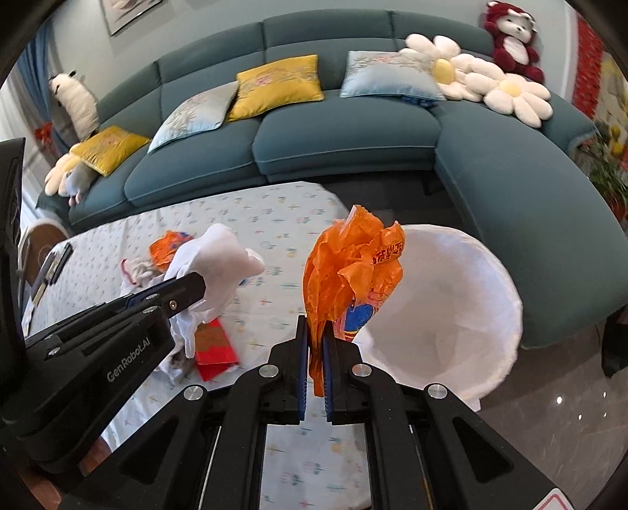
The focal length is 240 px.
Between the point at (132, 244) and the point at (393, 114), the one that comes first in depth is the point at (132, 244).
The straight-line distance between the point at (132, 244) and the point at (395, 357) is 63 cm.
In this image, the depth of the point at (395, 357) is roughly 41 cm.
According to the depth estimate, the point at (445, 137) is 68 cm from the camera.
